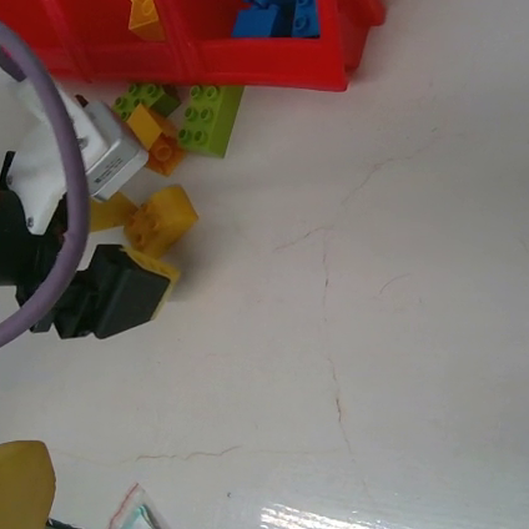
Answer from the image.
### Find the gripper displacement, left-right and up-down in the camera view, that aligns it with the red tray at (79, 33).
16.2 centimeters left and 8.2 centimeters up

### Left/right offset of the blue brick at (256, 23) with respect to the end effector?
2.5 centimeters left

### Which way should I jog the tool to line it up with the yellow lego at (167, 216), left or right?
left

### How far does the hand have to reach forward to get level with the blue brick at (256, 23)?
~28.8 centimeters

### In camera terms, does the TCP go up or down to point at the blue brick at (256, 23)?
up

### Along the gripper's axis, how far is the yellow lego at (167, 216) ahead of the jaws?
~27.1 centimeters

### how far till the fingertips are even with the red tray
~34.4 centimeters

